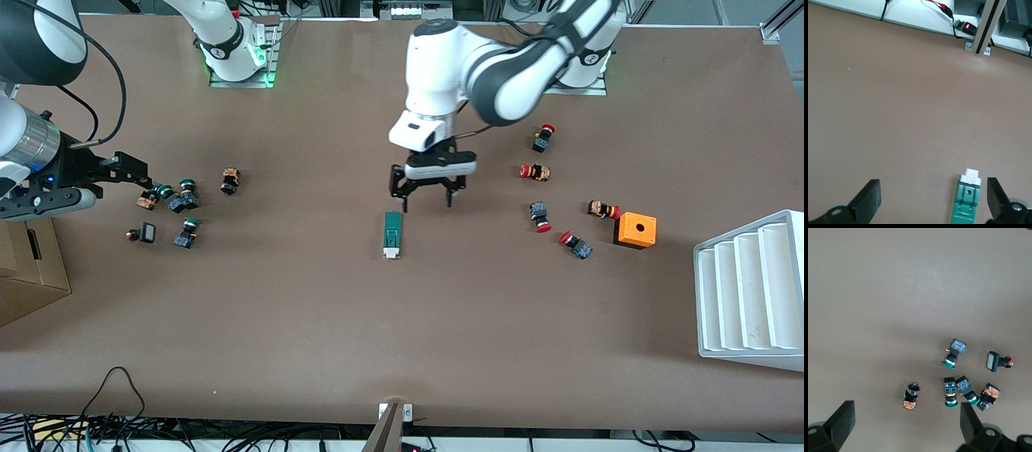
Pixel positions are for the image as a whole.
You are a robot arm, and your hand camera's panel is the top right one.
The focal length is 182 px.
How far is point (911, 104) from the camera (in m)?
0.443
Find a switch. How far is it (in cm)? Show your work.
Pixel: (966, 197)
Opposite edges: (953, 195), (978, 200)
Size in the image = sqrt((978 - 953)^2 + (200 - 195)^2) = 25 px
Real size: about 4.8 cm
Depth = focal length * real size / size in the image = 182 * 4.8 / 25 = 34.9 cm
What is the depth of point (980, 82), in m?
0.495
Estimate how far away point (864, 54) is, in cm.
48.6
